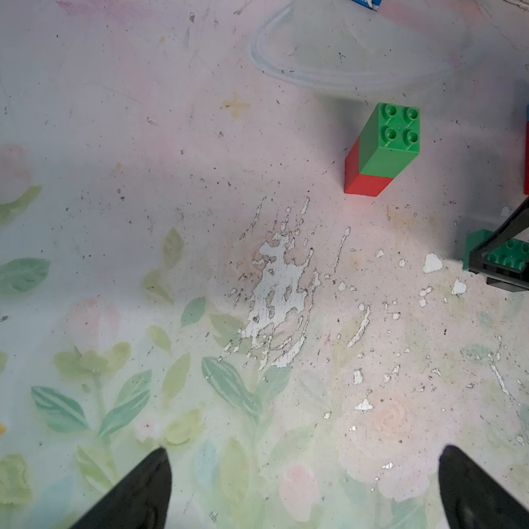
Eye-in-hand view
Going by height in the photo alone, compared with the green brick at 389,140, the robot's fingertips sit lower.
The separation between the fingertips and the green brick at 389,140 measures 19 centimetres.
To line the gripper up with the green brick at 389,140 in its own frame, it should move 6 centimetres to the right and 8 centimetres up.
